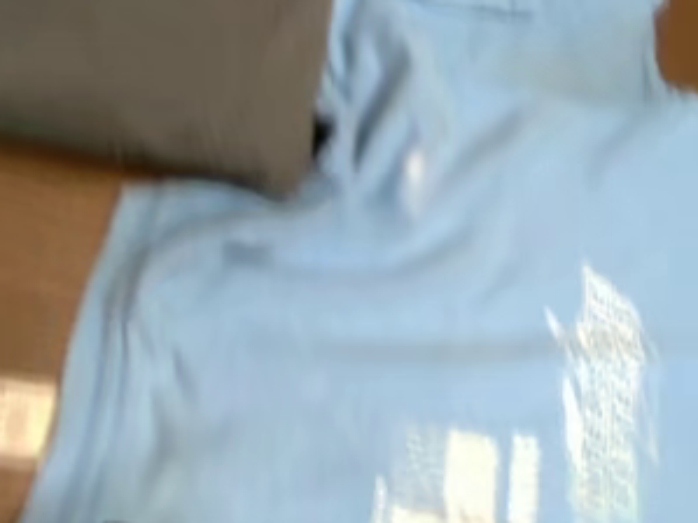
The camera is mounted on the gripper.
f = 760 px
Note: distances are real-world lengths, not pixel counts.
- How far is the point at x=66, y=22 away from the point at x=250, y=346? A rough figure will do. Use a full sentence.
- Going straight from the point at x=66, y=22 to the point at x=250, y=346 covers 14 cm.
- What's the distance from my viewpoint to the point at x=379, y=276? A rough figure will do. Use a full sentence.
- The point at x=379, y=276 lies at roughly 33 cm from the camera.
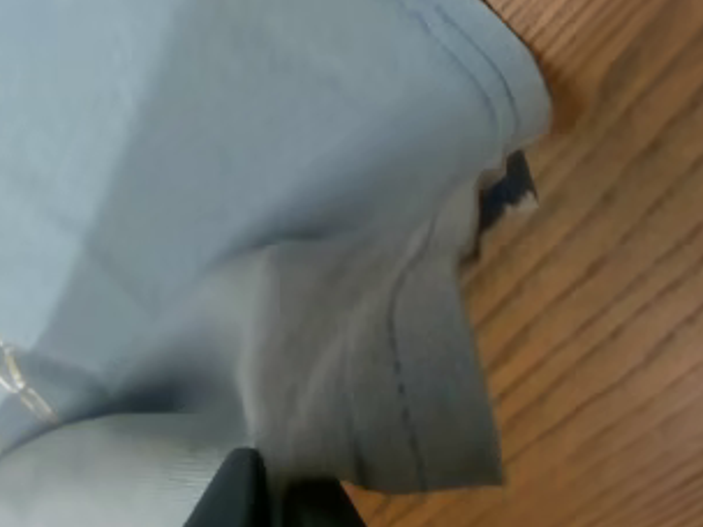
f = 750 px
- How far is the point at x=385, y=75 away from the point at x=627, y=239? A rough figure will do. Use a full sentence.
- Going straight from the point at x=385, y=75 to the point at x=627, y=239 covers 8 cm.
- What's the distance from my viewpoint to the point at x=470, y=257? A rough figure will do. Use a full sentence.
- The point at x=470, y=257 lies at roughly 23 cm from the camera.
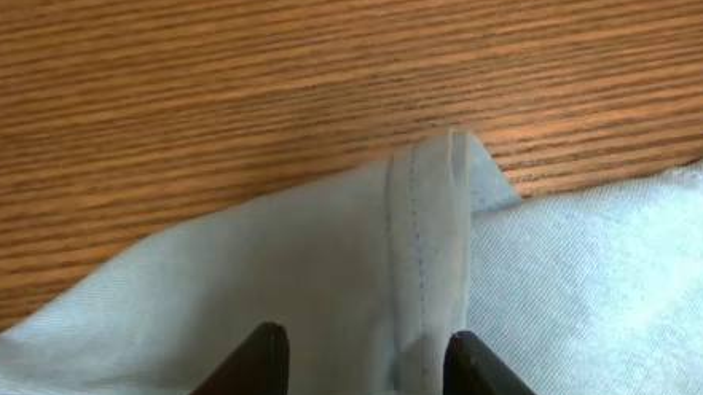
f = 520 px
- How far is the point at x=160, y=3 away from the point at x=485, y=88? A rough figure will do. Use a full sentence.
- Going straight from the point at x=160, y=3 to the point at x=485, y=88 covers 10 cm.
- What's the distance from my viewpoint to the point at x=185, y=222? A rough figure will do. Use a full sentence.
- The point at x=185, y=222 lies at roughly 14 cm from the camera.
